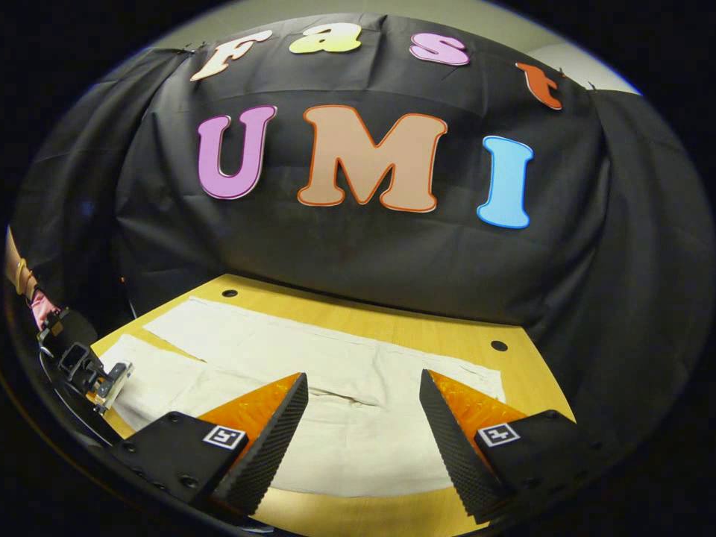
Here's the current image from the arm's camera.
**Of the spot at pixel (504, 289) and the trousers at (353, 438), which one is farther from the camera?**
The spot at pixel (504, 289)

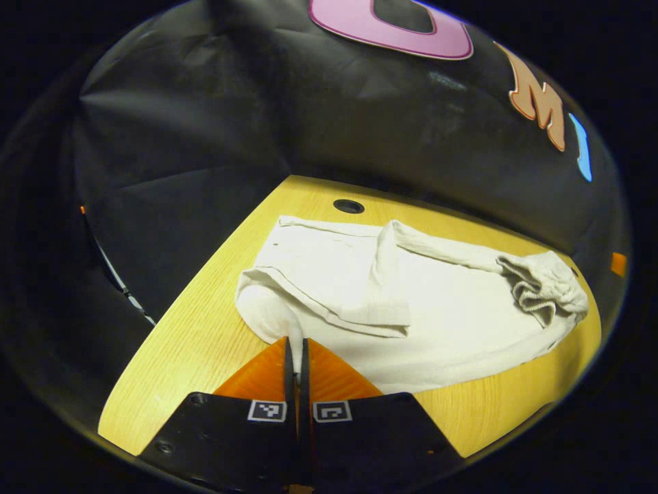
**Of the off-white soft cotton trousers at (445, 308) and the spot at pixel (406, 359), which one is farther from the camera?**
The off-white soft cotton trousers at (445, 308)

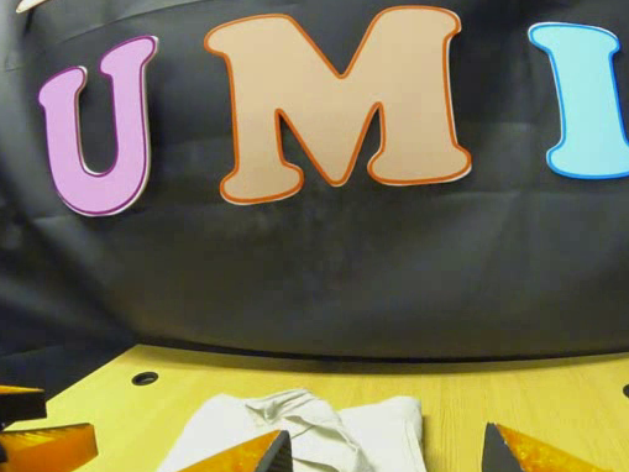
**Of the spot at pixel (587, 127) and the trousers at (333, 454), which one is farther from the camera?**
The spot at pixel (587, 127)

